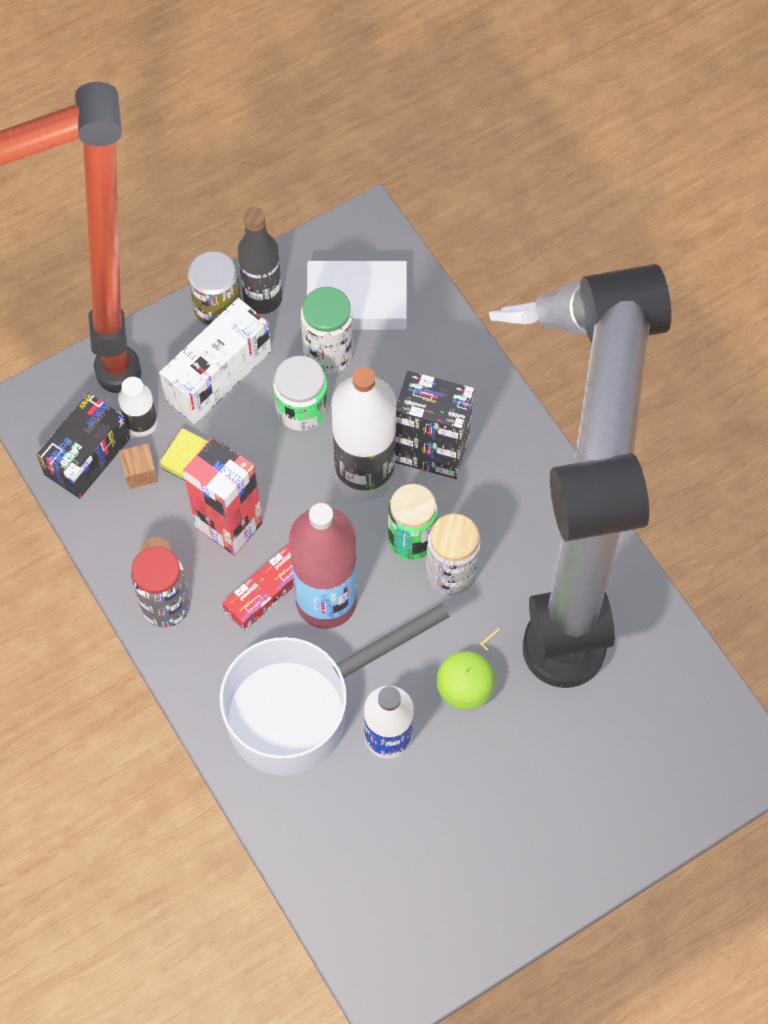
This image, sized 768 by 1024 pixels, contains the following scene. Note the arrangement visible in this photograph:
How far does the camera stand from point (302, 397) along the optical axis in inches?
106.90

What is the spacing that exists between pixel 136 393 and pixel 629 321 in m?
0.743

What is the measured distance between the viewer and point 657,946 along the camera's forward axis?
3.184 meters

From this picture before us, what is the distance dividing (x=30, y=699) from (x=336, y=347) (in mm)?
988

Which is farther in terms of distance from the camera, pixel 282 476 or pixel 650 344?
pixel 650 344

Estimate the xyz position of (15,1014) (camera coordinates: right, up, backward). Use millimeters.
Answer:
(-611, -833, -3133)

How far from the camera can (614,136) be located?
3.828 m

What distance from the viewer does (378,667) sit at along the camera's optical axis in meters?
2.664

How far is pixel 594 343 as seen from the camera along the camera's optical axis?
2.376 m

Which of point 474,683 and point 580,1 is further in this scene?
point 580,1

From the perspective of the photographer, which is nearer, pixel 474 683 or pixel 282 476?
pixel 474 683

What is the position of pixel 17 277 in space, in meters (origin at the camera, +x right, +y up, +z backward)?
(-0.716, 0.458, -3.689)

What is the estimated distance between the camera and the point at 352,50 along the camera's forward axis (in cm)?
390.8

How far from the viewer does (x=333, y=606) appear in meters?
2.608

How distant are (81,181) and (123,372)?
1.094 m

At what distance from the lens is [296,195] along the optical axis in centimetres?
376.8

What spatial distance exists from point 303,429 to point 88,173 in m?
0.603
